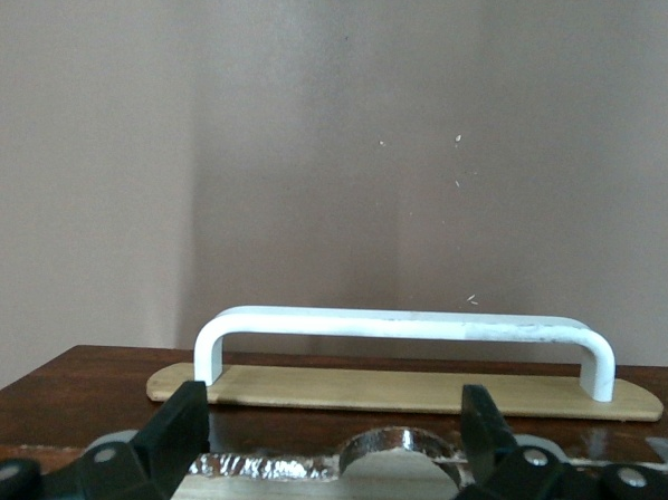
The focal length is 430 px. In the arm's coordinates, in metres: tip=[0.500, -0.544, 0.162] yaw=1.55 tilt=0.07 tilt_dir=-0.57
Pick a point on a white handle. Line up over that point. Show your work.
White handle: pixel (244, 319)
Spot straight below the gripper: (355, 291)
Offset right in the picture ≈ -0.042 m
Offset up in the picture ≈ 0.025 m (measured in the arm's xy plane; from this camera angle, the point appears below the landing spot)
Picture right, in the arm's axes = (cos(yaw), sin(yaw)) = (cos(1.55), sin(1.55)) = (0.021, 1.000)
Picture up, in the arm's axes = (-sin(yaw), cos(yaw)) = (-1.000, 0.021)
Move = offset right × picture right + offset up × picture up = -0.042 × (0.021, 1.000) + 0.025 × (-1.000, 0.021) = (-0.026, -0.041) m
New position = tip + move = (0.500, -0.544) + (-0.026, -0.041) = (0.474, -0.585) m
Length of the move = √((-0.026)² + (-0.041)²) = 0.049 m
Already lined up (within 0.02 m)? 0.049 ≥ 0.02, so no
